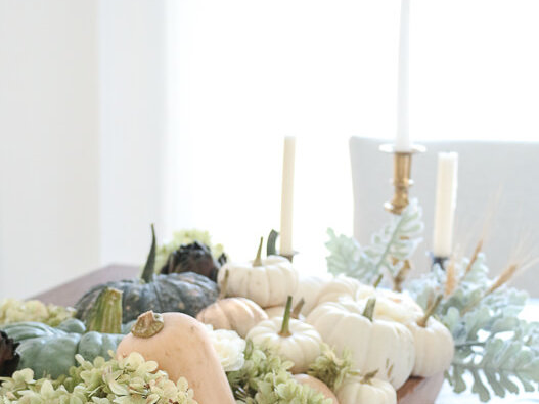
The direct distance between the white pumpkin at (367, 341) and the cream taper candle at (403, 75) works out to 1.6 ft.
Of the butternut squash at (196, 367) and the candle holder at (400, 175), the more distant from the viewpoint is the candle holder.
The longest measurement of the white pumpkin at (367, 341) is around 0.4 ft.
Between the white pumpkin at (367, 341) and the cream taper candle at (403, 75), the one that comes first in depth is the white pumpkin.
